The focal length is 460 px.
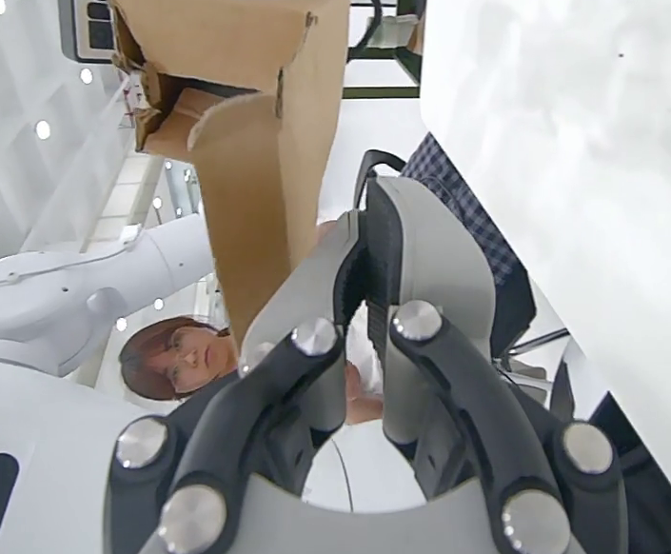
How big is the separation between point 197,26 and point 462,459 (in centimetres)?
16.0

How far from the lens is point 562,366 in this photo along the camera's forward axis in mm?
858

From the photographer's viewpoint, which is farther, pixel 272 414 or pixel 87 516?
pixel 87 516

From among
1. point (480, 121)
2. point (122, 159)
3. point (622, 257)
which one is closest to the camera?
point (622, 257)

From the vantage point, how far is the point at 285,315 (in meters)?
0.094

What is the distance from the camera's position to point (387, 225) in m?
0.105

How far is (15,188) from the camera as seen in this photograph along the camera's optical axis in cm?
471.4

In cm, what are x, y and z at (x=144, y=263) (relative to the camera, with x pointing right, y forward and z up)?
(-22.7, 55.7, 1.9)

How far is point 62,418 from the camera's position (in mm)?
391

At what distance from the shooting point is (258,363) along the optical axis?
0.085 meters

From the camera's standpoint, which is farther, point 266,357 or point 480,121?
point 480,121

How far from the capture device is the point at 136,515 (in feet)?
0.227

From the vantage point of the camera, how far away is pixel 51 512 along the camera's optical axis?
0.344 meters

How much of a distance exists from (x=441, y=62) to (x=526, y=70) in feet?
0.752

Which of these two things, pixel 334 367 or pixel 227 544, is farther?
pixel 334 367

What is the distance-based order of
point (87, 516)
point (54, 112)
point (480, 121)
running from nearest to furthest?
point (87, 516), point (480, 121), point (54, 112)

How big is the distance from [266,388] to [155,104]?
6.00 inches

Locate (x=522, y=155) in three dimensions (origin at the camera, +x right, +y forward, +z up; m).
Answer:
(0.175, 0.407, 0.115)

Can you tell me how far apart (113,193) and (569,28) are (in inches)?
259.42

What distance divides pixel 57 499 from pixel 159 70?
0.318 m

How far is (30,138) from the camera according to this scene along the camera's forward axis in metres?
4.886

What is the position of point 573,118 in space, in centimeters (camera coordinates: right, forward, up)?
(18.3, 32.1, 12.2)

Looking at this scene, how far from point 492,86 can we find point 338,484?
1.345 feet
